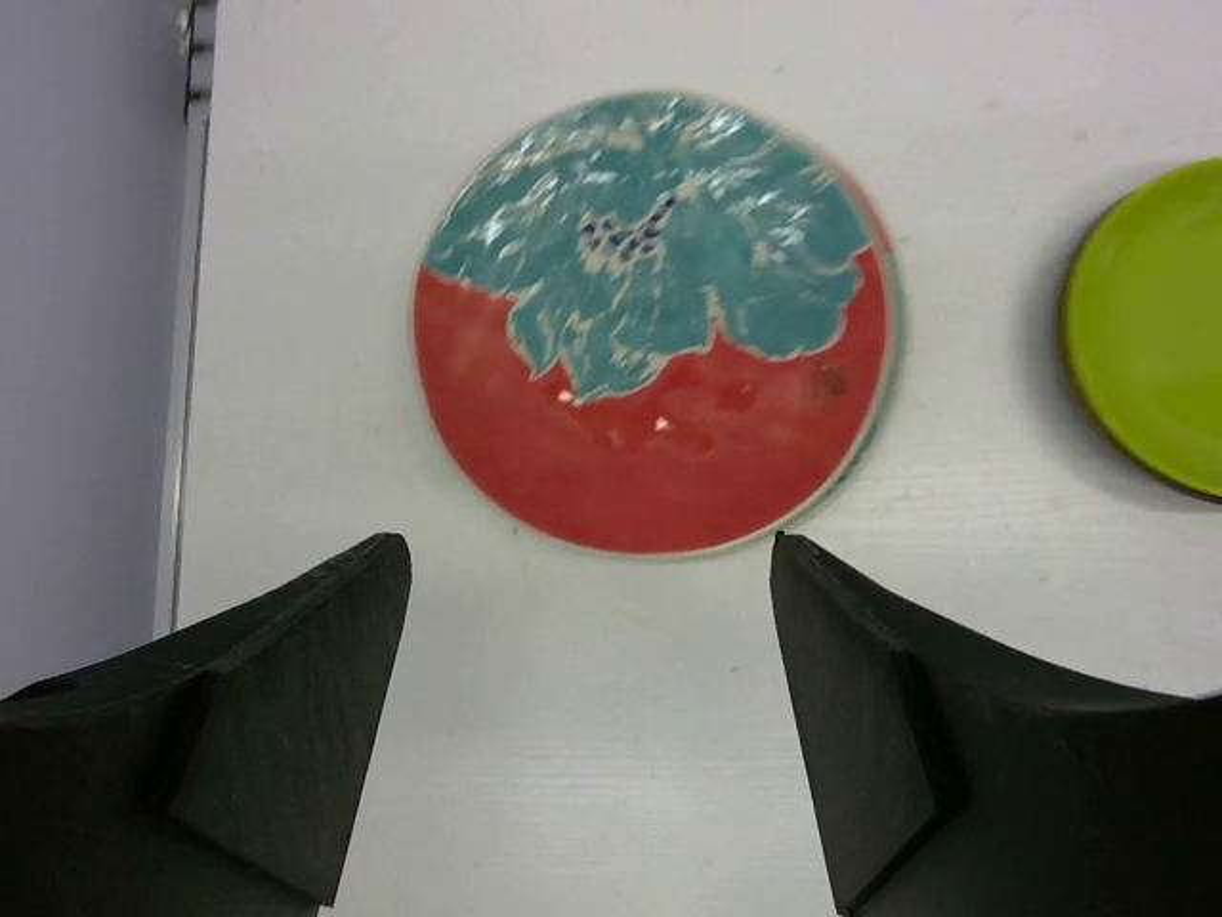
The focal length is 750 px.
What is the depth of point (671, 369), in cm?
34.1
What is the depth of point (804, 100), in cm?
37.2
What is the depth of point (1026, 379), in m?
0.347
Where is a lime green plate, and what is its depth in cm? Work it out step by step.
Pixel: (1156, 325)
Edges: (1140, 188), (1140, 463)
Span in pixels = 463 - 188 = 275 px
Physical span ~ 12.1 cm
Depth = focal length * physical span / span in pixels = 750 * 12.1 / 275 = 33.0 cm
